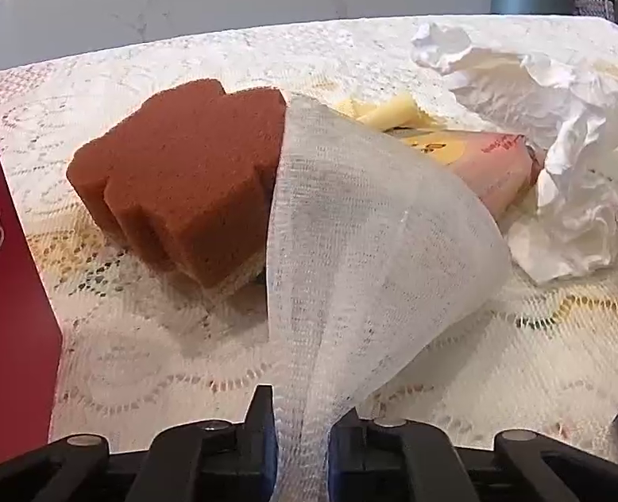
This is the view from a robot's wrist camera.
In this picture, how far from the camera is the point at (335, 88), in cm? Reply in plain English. From where the picture was taken, the point at (335, 88) is about 37.3 cm away.
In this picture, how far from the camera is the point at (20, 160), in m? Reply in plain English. The point at (20, 160) is at a depth of 0.325 m.
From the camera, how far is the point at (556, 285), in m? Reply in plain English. The distance from the camera to the point at (556, 285) is 0.210 m.
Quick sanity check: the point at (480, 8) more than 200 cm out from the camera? No
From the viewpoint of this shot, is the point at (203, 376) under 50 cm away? Yes
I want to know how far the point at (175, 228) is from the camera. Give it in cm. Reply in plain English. Along the camera's viewing axis, the point at (175, 228) is 17.8 cm out.
